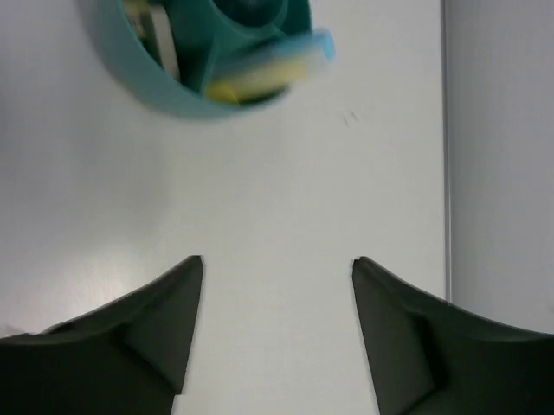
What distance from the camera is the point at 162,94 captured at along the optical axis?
0.825ft

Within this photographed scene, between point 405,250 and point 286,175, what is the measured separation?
0.25 metres

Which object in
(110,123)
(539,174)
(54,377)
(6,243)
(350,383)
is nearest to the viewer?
(54,377)

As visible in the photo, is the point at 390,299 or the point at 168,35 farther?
the point at 168,35

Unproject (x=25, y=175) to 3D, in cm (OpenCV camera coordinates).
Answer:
(-18.6, -2.6, 24.2)

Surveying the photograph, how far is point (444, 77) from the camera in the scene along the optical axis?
22.35 inches

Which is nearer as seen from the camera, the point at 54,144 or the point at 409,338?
the point at 409,338

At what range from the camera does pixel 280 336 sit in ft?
1.27

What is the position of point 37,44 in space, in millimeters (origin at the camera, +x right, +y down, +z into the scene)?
(-177, -120, 242)

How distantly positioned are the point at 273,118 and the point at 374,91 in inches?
6.80

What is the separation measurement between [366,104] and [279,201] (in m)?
0.19

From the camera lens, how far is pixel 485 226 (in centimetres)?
59.1

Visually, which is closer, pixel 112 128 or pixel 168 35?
pixel 168 35

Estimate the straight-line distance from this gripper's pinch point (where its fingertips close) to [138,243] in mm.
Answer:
187

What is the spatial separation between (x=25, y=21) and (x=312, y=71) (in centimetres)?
20.6

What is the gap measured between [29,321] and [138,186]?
0.419 ft

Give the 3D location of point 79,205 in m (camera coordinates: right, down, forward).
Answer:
(-0.159, -0.005, 0.263)

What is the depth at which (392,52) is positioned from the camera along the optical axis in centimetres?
47.2

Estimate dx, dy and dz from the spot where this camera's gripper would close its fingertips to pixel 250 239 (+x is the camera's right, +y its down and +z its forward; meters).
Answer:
(-0.031, 0.007, 0.209)

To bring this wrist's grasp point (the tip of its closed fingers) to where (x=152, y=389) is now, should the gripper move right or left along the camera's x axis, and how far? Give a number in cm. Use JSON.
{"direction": "left", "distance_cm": 3.0}

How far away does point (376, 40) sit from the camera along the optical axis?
17.76 inches

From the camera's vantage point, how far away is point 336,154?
42.2cm

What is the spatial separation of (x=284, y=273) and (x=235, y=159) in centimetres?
13.9

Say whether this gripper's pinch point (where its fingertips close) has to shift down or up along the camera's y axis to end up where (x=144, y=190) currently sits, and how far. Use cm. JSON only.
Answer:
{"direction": "up", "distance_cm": 4.0}

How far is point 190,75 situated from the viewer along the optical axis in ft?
0.80

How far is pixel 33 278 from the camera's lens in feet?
0.82

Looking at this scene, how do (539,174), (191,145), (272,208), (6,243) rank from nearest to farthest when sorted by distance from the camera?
1. (6,243)
2. (191,145)
3. (272,208)
4. (539,174)
